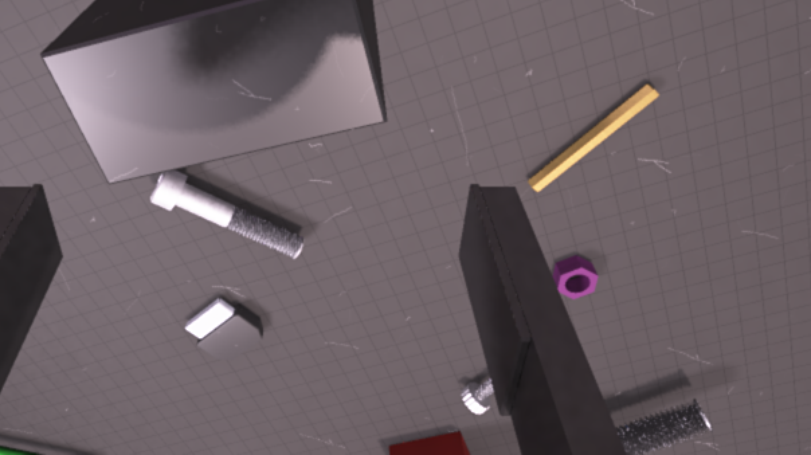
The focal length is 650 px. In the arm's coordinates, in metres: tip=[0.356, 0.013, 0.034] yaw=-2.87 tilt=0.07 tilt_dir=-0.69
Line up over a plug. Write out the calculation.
Plug: at (226, 329)
Spot straight below the gripper: (276, 128)
Gap right in the picture ~ -0.036 m
Gap up in the picture ~ -0.160 m
Picture right, in the arm's axes = (cos(yaw), sin(yaw)) = (cos(-2.87), sin(-2.87)) = (-0.963, -0.268)
Picture up, in the arm's axes = (-sin(yaw), cos(yaw)) = (0.268, -0.963)
Move = gap right * picture right + gap up * picture up = -0.036 * (-0.963, -0.268) + (-0.160) * (0.268, -0.963) = (-0.008, 0.164) m
New position = tip + move = (0.356, 0.013) + (-0.008, 0.164) = (0.348, 0.177) m
Distance to move = sqrt((-0.008)**2 + 0.164**2) = 0.164 m
Lined up to begin with (within 0.02 m)? 0.164 >= 0.02, so no
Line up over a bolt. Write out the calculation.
Bolt: at (223, 214)
Spot straight below the gripper: (276, 128)
Gap right in the picture ~ -0.031 m
Gap up in the picture ~ -0.090 m
Picture right, in the arm's axes = (cos(yaw), sin(yaw)) = (cos(-2.87), sin(-2.87)) = (-0.963, -0.268)
Picture up, in the arm's axes = (-sin(yaw), cos(yaw)) = (0.268, -0.963)
Move = gap right * picture right + gap up * picture up = -0.031 * (-0.963, -0.268) + (-0.090) * (0.268, -0.963) = (0.006, 0.095) m
New position = tip + move = (0.356, 0.013) + (0.006, 0.095) = (0.362, 0.108) m
Distance to move = sqrt(0.006**2 + 0.095**2) = 0.095 m
Lined up to begin with (within 0.02 m)? 0.095 >= 0.02, so no
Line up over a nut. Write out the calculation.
Nut: at (578, 283)
Spot straight below the gripper: (276, 128)
Gap right in the picture ~ 0.122 m
Gap up in the picture ~ -0.131 m
Picture right, in the arm's axes = (cos(yaw), sin(yaw)) = (cos(-2.87), sin(-2.87)) = (-0.963, -0.268)
Picture up, in the arm's axes = (-sin(yaw), cos(yaw)) = (0.268, -0.963)
Move = gap right * picture right + gap up * picture up = 0.122 * (-0.963, -0.268) + (-0.131) * (0.268, -0.963) = (-0.153, 0.093) m
New position = tip + move = (0.356, 0.013) + (-0.153, 0.093) = (0.203, 0.106) m
Distance to move = sqrt((-0.153)**2 + 0.093**2) = 0.179 m
Lined up to begin with (within 0.02 m)? 0.179 >= 0.02, so no
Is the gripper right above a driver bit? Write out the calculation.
Driver bit: at (594, 137)
Spot straight below the gripper: (276, 128)
Gap right in the picture ~ 0.113 m
Gap up in the picture ~ -0.054 m
Picture right, in the arm's axes = (cos(yaw), sin(yaw)) = (cos(-2.87), sin(-2.87)) = (-0.963, -0.268)
Picture up, in the arm's axes = (-sin(yaw), cos(yaw)) = (0.268, -0.963)
Move = gap right * picture right + gap up * picture up = 0.113 * (-0.963, -0.268) + (-0.054) * (0.268, -0.963) = (-0.123, 0.022) m
New position = tip + move = (0.356, 0.013) + (-0.123, 0.022) = (0.233, 0.035) m
Distance to move = sqrt((-0.123)**2 + 0.022**2) = 0.125 m
Lined up (within 0.02 m)? 0.125 >= 0.02, so no
